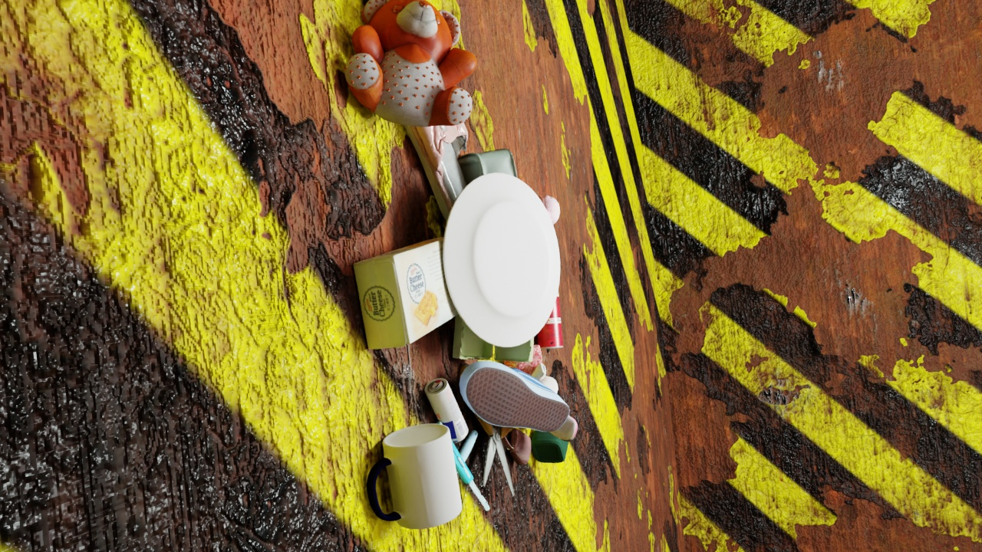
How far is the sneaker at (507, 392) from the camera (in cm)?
107.1
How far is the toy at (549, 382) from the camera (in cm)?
121.6
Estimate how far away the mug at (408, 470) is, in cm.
81.1
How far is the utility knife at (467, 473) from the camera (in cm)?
96.8
